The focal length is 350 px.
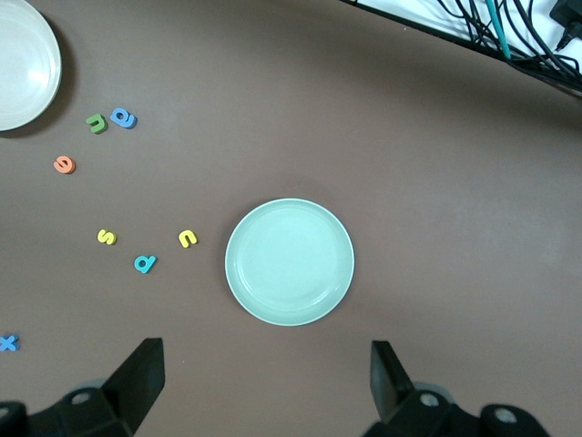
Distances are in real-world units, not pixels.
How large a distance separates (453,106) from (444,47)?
0.093 metres

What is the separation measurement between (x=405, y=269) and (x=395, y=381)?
48.6cm

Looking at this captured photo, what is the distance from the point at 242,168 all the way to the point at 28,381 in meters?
0.485

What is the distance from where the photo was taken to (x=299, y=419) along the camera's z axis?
584mm

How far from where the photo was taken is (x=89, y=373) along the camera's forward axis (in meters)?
0.566

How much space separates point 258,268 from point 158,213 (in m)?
0.180

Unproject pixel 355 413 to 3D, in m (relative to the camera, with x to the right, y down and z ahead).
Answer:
(0.109, 0.329, 0.586)

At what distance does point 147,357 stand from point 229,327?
1.500ft

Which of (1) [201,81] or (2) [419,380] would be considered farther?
(2) [419,380]

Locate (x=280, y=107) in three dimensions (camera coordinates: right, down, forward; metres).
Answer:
(-0.016, -0.173, 0.552)

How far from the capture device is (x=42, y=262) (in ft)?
1.814

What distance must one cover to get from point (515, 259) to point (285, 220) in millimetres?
390

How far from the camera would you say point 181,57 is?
21.34 inches

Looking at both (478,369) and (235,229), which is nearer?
(235,229)

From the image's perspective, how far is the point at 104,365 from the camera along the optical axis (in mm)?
567

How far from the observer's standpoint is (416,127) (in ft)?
1.846

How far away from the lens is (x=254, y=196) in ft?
1.835

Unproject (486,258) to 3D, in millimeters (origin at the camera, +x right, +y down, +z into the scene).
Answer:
(326, 66, 580)

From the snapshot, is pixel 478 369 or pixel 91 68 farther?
pixel 478 369

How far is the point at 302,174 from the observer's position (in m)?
0.560

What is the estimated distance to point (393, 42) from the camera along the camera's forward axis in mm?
554
